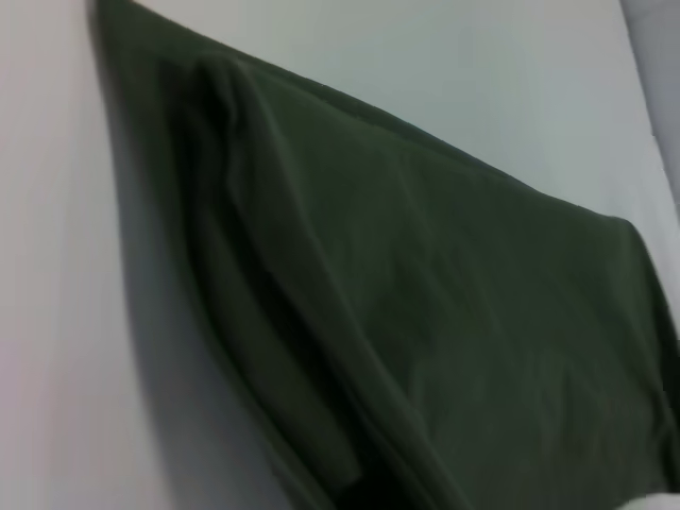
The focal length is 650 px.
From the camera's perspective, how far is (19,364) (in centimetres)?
17.2

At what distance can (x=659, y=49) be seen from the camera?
3.006ft

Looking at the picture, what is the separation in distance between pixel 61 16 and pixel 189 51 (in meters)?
0.05

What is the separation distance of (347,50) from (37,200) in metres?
0.20

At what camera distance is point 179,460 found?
20.0cm

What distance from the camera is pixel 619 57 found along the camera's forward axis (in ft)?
2.83

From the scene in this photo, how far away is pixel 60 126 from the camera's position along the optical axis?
0.660 feet

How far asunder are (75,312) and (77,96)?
0.234 feet

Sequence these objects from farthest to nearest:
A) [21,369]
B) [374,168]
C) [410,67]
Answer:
[410,67]
[374,168]
[21,369]

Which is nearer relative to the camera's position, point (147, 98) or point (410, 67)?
point (147, 98)

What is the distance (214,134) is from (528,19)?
1.476 feet

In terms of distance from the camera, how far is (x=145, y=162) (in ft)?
0.72

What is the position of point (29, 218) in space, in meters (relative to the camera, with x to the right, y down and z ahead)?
(-0.086, -0.012, 0.185)

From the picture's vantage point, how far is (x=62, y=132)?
0.660 ft

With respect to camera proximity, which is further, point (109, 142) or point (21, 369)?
point (109, 142)

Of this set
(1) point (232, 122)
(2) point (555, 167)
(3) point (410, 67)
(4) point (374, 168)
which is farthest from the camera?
(2) point (555, 167)

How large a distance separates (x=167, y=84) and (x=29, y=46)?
4.8 cm

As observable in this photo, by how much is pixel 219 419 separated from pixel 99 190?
8.3 cm

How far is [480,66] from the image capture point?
476mm

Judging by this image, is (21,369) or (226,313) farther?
(226,313)

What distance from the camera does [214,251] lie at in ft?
0.74

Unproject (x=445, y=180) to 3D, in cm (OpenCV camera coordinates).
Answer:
(6.6, -4.6, 38.0)

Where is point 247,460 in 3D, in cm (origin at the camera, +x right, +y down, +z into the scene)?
(-2.9, 6.8, 22.0)
